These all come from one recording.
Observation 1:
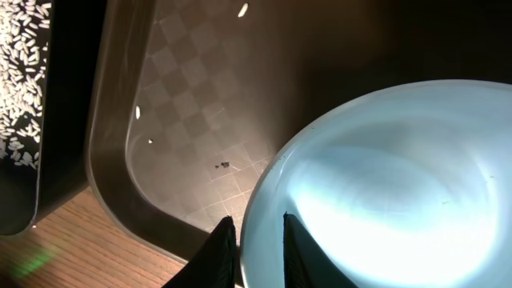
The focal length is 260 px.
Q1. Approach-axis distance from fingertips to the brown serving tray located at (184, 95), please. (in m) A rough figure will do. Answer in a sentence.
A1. It's 0.06 m.

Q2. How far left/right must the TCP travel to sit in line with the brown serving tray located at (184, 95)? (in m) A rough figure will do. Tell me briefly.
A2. 0.04 m to the left, more or less.

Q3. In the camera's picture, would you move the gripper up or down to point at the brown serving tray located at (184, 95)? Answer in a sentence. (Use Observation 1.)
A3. Move up in the image.

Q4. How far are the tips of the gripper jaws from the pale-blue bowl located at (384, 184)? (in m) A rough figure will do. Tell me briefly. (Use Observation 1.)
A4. 0.06 m.

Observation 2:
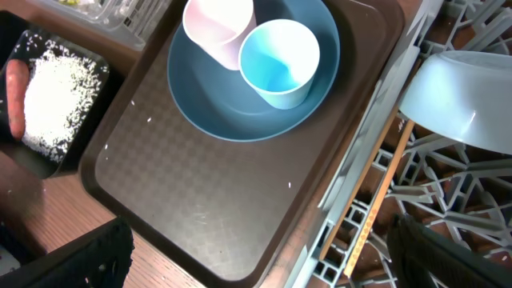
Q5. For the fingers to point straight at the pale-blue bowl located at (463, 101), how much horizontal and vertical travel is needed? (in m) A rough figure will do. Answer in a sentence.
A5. Shift 0.15 m to the right and 0.02 m up.

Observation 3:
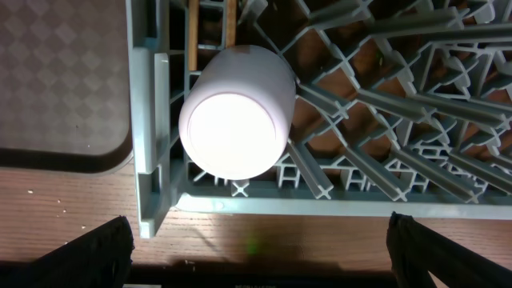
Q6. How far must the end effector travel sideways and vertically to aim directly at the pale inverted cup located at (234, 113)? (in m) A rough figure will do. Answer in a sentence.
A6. Go 0.01 m to the left and 0.03 m up.

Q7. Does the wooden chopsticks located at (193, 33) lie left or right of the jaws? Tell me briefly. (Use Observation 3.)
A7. Looks like left.

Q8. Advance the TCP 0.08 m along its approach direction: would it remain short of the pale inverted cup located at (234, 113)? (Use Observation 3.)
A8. no

